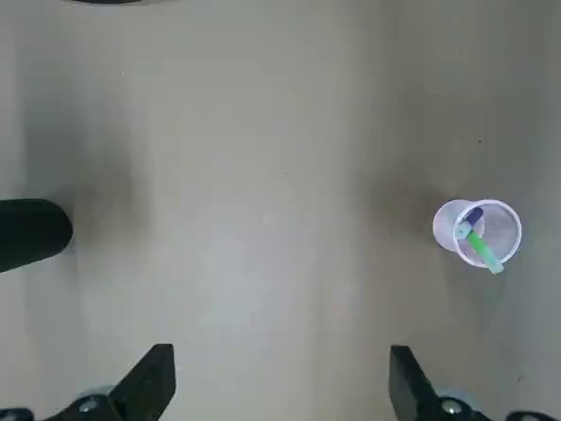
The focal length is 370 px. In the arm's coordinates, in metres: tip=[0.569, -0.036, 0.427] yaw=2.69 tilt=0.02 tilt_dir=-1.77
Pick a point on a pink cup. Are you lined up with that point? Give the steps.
Pink cup: pixel (477, 234)
Where the gripper would land: (304, 233)
Error right in the image ≈ 0.239 m
Error up in the image ≈ 0.008 m
Image right, in the arm's axes = (cos(yaw), sin(yaw)) = (cos(2.69), sin(2.69)) = (-0.900, 0.436)
Image up, in the arm's axes = (-sin(yaw), cos(yaw)) = (-0.436, -0.900)
Move = error right * image right + error up * image up = 0.239 * (-0.900, 0.436) + 0.008 * (-0.436, -0.900) = (-0.219, 0.097) m
Target = tip + move = (0.569, -0.036) + (-0.219, 0.097) = (0.350, 0.061) m
Length of the move = sqrt((-0.219)^2 + 0.097^2) = 0.240 m
Lined up (within 0.02 m)? 0.240 >= 0.02, so no
